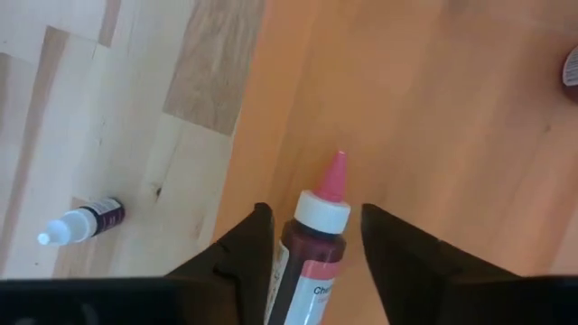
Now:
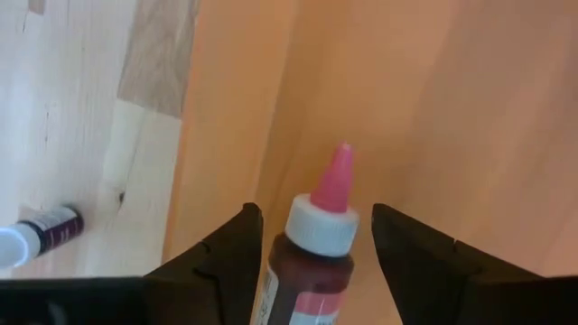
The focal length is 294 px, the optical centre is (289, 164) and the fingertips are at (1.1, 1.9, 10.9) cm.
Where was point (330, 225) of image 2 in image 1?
[329, 211]
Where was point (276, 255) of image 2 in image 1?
[287, 234]
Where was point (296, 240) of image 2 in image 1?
[304, 221]
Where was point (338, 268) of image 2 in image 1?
[335, 243]
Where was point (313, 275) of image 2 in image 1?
[316, 248]
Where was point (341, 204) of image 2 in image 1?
[338, 195]
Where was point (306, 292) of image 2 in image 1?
[310, 260]
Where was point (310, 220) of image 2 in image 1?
[314, 207]
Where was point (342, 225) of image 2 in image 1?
[338, 211]
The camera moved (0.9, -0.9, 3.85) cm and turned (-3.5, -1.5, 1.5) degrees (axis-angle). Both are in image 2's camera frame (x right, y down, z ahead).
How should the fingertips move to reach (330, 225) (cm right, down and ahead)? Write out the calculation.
In image 1: (329, 211)
Lens distortion: small
With the camera's turn undone = (329, 211) rotated by (3.5, 1.5, -1.5) degrees = (338, 192)
Disparity in y = 192 - 225 = -33 px
Pixels from centre = 192 - 164 = 28 px
Depth = (focal length * move down - pixels from centre * move ahead) / disparity = (294 * (-0.9) - 28 * 3.85) / (-33) = (-264.6 - 107.8) / (-33) = -372.4 / (-33) = 11.3 cm
Right of the camera = (x - centre x) * depth / focal length = (330 - 289) * 11.3 / 294 = 1.6 cm
Down from the camera = (y - centre y) * depth / focal length = (225 - 164) * 11.3 / 294 = 2.3 cm
Offset = (right, down, depth) - fingertips = (1.6, 2.3, 11.3) - (1.1, 1.9, 10.9) = (0.5, 0.4, 0.4) cm
Between the fingers? yes
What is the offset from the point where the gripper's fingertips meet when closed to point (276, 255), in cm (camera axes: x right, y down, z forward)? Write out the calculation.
In image 1: (287, 234)
Lens distortion: small
With the camera's turn undone = (287, 234) rotated by (3.5, 1.5, -1.5) degrees = (296, 215)
Disparity in y = 215 - 255 = -40 px
Pixels from centre = 215 - 164 = 51 px
Depth = (focal length * move down - pixels from centre * move ahead) / disparity = (294 * (-0.9) - 51 * 3.85) / (-40) = (-264.6 - 196.35) / (-40) = -460.95 / (-40) = 11.5 cm
Right of the camera = (x - centre x) * depth / focal length = (276 - 289) * 11.5 / 294 = -0.5 cm
Down from the camera = (y - centre y) * depth / focal length = (255 - 164) * 11.5 / 294 = 3.6 cm
Offset = (right, down, depth) - fingertips = (-0.5, 3.6, 11.5) - (1.1, 1.9, 10.9) = (-1.6, 1.7, 0.6) cm
Between the fingers? maybe
